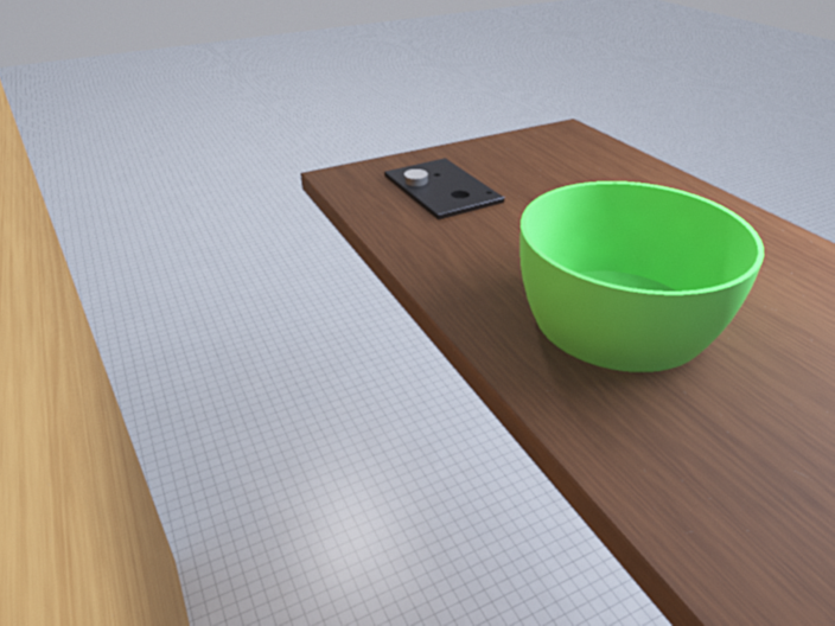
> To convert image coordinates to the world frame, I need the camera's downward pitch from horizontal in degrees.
36 deg
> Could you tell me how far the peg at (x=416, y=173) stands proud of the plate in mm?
11 mm
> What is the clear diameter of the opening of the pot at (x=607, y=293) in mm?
210 mm
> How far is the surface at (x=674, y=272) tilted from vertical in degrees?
21 deg
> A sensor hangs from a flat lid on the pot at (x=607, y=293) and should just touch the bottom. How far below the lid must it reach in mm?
99 mm
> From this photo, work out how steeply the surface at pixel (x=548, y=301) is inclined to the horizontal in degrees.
80 deg
